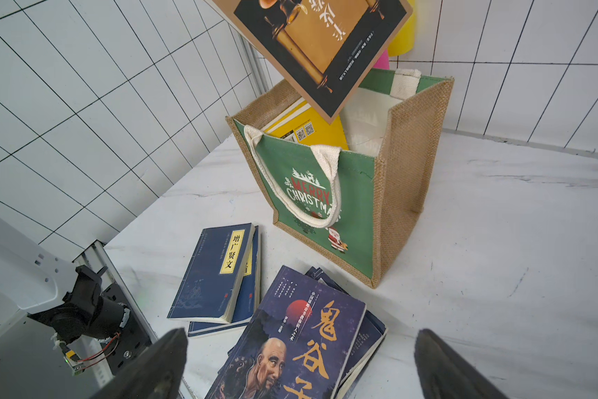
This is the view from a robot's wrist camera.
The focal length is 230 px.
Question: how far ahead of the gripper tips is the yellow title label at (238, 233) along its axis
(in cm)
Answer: 35.4 cm along the approach axis.

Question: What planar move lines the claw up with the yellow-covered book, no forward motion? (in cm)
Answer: Go 0.2 cm to the left and 2.7 cm up.

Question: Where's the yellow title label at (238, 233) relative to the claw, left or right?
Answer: left

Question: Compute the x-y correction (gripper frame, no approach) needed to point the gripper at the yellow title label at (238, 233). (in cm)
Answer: The alignment correction needed for the yellow title label at (238, 233) in gripper coordinates is 13.3 cm to the left and 17.6 cm down.

